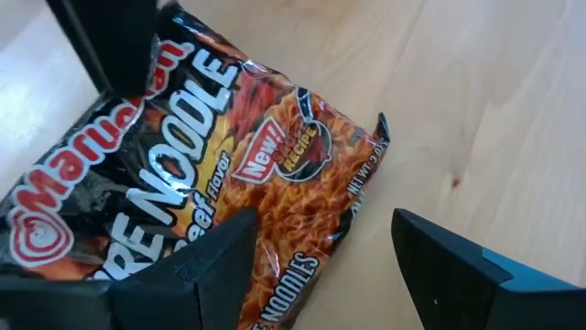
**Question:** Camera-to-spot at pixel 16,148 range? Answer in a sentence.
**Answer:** I'd say 174 mm.

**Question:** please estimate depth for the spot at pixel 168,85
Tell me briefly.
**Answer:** Looks like 120 mm.

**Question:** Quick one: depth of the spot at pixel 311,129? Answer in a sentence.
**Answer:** It's about 129 mm away.

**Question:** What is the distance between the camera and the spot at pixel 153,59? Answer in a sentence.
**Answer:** It's about 116 mm away.

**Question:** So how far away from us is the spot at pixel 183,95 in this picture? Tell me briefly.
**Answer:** 121 mm or so.

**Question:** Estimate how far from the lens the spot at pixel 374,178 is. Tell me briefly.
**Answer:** About 135 mm.

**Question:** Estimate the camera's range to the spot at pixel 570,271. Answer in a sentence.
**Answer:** It's roughly 110 mm from the lens.

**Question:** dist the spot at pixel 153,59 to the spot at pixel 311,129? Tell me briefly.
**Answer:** Estimated: 70 mm.

